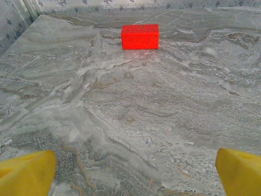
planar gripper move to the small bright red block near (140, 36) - 8 mm right and 50 mm up
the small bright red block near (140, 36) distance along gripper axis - 202 mm
